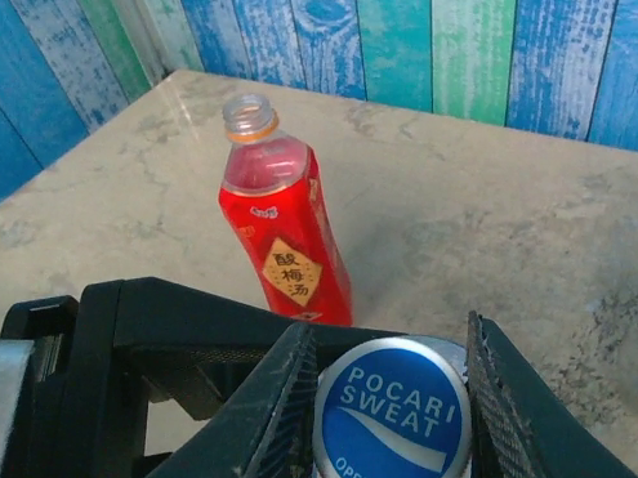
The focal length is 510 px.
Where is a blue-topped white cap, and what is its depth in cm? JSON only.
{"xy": [392, 419], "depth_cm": 7.4}
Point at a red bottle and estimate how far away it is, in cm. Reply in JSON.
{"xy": [272, 202], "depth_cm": 29.7}
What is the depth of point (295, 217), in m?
0.307
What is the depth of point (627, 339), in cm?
38.8
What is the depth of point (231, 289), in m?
0.460
